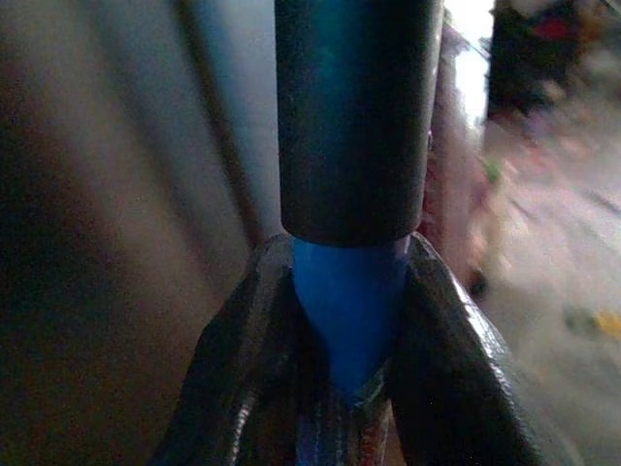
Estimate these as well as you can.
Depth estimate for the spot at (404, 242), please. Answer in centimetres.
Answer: 6.5 centimetres.
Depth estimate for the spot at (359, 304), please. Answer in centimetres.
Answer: 6.5 centimetres.
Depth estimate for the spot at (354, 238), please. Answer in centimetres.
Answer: 6.0 centimetres.
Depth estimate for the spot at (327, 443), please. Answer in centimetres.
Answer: 7.9 centimetres.
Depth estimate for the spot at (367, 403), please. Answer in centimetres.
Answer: 7.6 centimetres.
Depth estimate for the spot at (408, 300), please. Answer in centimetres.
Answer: 7.0 centimetres.
